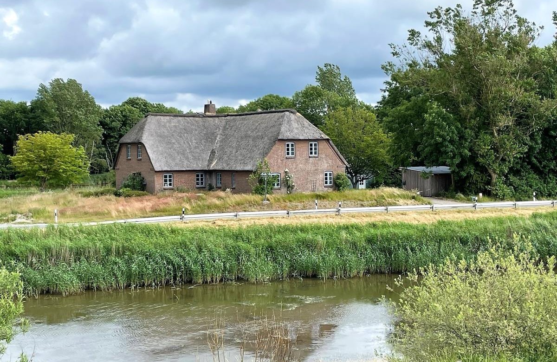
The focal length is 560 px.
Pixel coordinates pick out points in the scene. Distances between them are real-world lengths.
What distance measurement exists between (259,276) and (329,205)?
13.2 metres

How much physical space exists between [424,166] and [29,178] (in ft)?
107

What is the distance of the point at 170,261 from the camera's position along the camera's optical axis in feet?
67.5

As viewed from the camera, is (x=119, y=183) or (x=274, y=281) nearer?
(x=274, y=281)

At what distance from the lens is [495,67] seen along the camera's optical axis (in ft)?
114

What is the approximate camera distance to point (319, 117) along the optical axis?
6244cm

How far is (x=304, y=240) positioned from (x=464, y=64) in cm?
2024

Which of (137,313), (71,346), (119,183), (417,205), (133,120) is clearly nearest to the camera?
(71,346)

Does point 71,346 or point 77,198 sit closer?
point 71,346

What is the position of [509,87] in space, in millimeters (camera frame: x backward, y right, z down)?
(-35281, 14510, -5877)

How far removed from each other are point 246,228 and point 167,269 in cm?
412

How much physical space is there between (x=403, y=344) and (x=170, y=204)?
864 inches

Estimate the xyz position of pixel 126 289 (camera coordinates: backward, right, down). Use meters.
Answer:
(-19.89, -5.37, 3.86)

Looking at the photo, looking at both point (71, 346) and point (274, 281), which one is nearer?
point (71, 346)

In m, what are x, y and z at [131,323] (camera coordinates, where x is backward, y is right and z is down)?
(-16.50, -4.33, 4.18)

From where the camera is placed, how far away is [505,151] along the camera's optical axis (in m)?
36.1

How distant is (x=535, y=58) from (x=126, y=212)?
2716cm

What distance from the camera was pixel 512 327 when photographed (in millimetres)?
9469

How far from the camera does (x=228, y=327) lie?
16031 mm

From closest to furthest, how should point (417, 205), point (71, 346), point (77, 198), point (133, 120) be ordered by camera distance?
point (71, 346), point (417, 205), point (77, 198), point (133, 120)

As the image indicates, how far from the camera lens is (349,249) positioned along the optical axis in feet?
73.2

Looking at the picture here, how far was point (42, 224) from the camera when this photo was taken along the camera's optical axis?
25109mm

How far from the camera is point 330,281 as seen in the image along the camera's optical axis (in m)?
21.2
